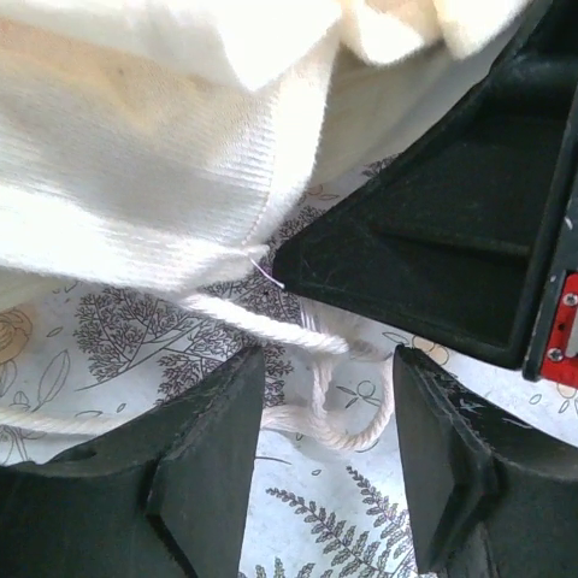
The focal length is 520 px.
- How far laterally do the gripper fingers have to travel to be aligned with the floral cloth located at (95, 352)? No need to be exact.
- That's 9 cm left.
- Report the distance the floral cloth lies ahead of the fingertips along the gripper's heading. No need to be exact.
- 3 cm more.
